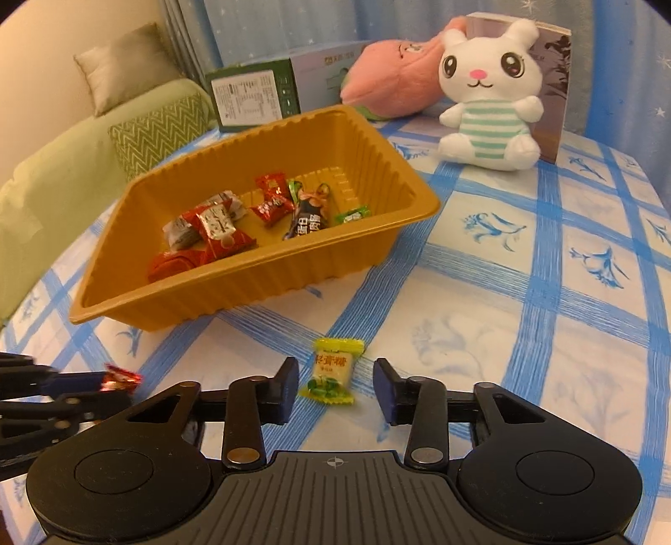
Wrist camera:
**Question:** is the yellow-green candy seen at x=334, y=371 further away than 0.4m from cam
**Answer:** no

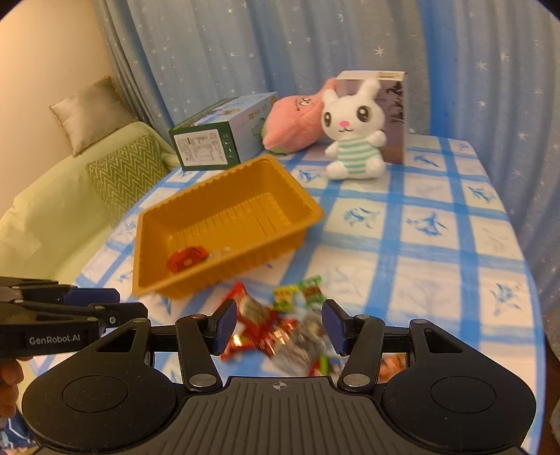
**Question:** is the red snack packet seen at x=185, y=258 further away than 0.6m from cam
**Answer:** no

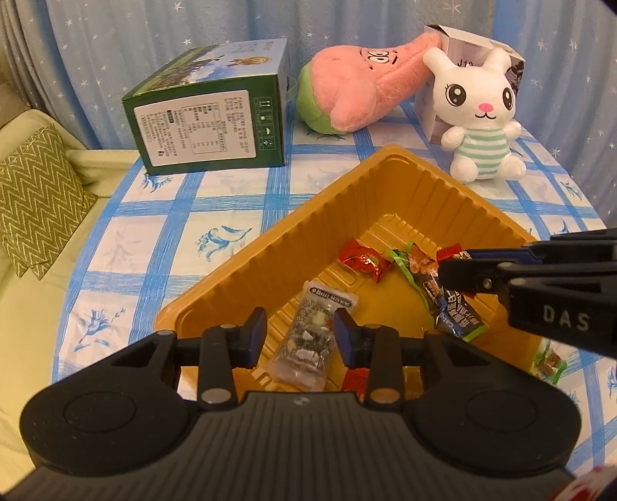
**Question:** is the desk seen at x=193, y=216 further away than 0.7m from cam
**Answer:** no

